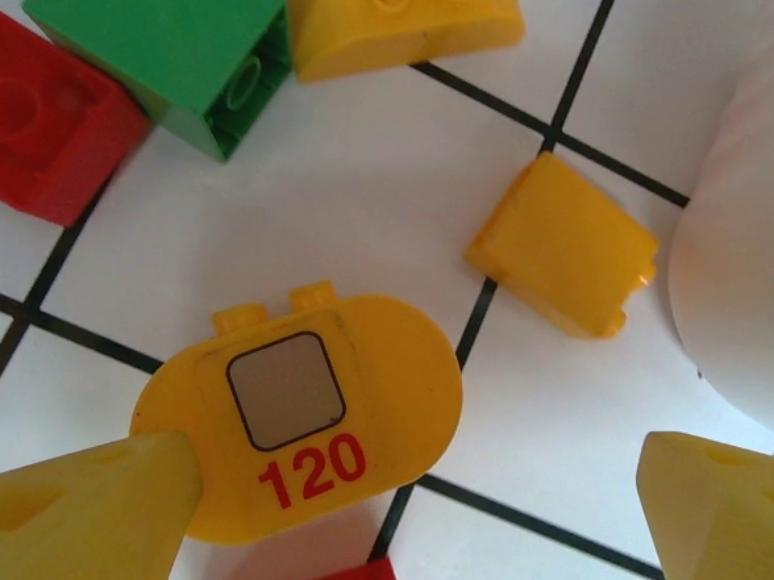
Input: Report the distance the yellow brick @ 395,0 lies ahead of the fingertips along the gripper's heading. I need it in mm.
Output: 69 mm
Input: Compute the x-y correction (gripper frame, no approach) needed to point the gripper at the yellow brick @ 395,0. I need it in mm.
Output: left: 4 mm and up: 74 mm
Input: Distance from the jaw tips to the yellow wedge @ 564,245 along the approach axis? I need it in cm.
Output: 4.8 cm
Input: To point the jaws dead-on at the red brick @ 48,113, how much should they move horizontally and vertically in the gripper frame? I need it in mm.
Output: left: 75 mm and up: 54 mm
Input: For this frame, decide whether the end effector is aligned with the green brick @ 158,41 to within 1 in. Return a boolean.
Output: false
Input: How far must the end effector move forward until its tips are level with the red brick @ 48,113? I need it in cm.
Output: 3.9 cm
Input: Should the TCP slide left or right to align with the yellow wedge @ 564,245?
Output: right
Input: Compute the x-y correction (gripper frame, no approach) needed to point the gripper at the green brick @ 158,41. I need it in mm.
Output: left: 50 mm and up: 67 mm
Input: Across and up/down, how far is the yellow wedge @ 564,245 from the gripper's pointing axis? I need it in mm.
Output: right: 37 mm and up: 20 mm
